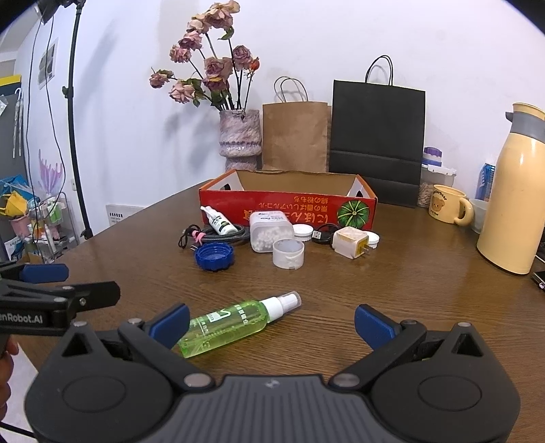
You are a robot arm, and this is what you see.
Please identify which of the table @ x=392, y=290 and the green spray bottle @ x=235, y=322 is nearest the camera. The green spray bottle
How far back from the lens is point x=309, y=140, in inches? Approx. 26.8 in
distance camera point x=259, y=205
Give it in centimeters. Approx. 45.3 cm
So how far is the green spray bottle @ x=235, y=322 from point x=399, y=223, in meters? Approx. 0.436 m
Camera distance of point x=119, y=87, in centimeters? Approx. 85.9 cm
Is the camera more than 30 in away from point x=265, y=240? No
